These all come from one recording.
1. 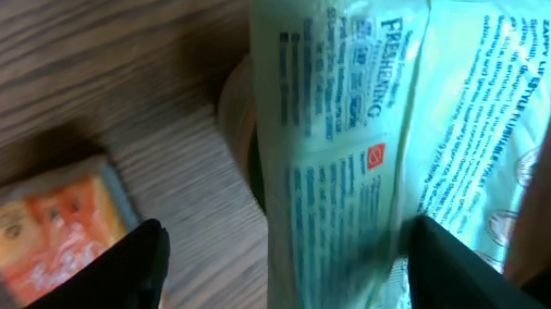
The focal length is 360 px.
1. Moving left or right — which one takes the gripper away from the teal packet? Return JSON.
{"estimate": "left"}
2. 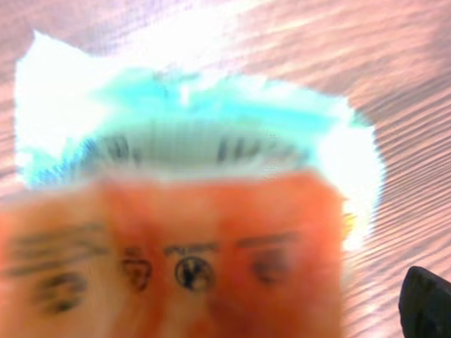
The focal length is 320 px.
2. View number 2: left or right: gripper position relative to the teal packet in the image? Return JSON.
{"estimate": "right"}
